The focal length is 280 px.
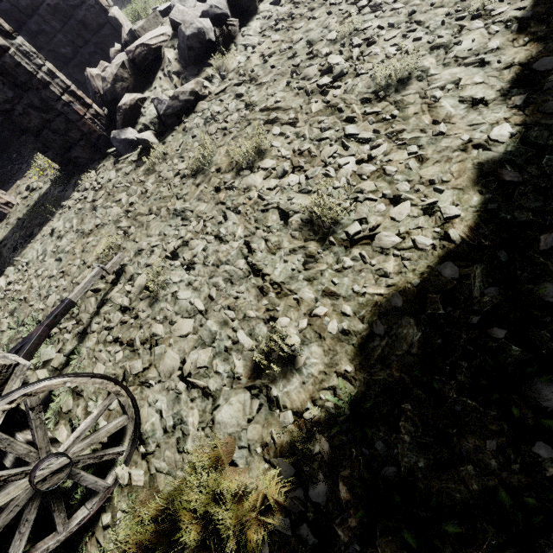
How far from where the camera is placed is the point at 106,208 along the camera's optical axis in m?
4.14

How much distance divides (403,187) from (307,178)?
91 cm

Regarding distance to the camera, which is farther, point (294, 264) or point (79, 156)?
point (79, 156)

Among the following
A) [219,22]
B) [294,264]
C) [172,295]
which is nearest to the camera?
[294,264]

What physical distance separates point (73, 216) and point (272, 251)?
3.84m

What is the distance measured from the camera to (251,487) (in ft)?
5.48

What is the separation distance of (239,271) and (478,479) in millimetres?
2126

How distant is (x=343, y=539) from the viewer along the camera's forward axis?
5.05 feet

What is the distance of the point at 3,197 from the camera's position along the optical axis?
554cm

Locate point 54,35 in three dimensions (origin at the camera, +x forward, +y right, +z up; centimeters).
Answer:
(596, -478, 519)

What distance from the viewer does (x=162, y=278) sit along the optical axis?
299 cm

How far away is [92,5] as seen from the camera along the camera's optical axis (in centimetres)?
570

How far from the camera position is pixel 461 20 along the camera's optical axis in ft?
9.04

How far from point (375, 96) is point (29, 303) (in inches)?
200

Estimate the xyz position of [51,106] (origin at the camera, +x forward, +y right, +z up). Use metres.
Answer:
(4.32, -3.52, 2.65)

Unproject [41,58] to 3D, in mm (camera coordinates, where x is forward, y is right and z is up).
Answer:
(3975, -3385, 3136)

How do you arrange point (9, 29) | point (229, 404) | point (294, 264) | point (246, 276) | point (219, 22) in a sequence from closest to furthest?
1. point (229, 404)
2. point (294, 264)
3. point (246, 276)
4. point (9, 29)
5. point (219, 22)

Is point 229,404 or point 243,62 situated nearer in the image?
point 229,404

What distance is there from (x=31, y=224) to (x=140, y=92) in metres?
3.04

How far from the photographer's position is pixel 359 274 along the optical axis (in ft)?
6.94

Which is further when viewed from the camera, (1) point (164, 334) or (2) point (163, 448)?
(1) point (164, 334)

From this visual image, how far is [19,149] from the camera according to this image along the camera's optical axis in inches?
278

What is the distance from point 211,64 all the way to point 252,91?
1209 millimetres
